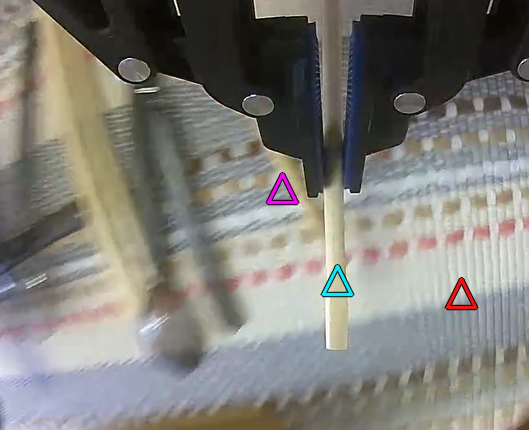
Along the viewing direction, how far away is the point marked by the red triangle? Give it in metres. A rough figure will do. 0.16
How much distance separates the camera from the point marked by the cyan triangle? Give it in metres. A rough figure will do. 0.13
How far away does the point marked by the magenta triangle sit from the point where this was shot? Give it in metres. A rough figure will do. 0.17
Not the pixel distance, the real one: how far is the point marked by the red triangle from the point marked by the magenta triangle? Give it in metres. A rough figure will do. 0.09
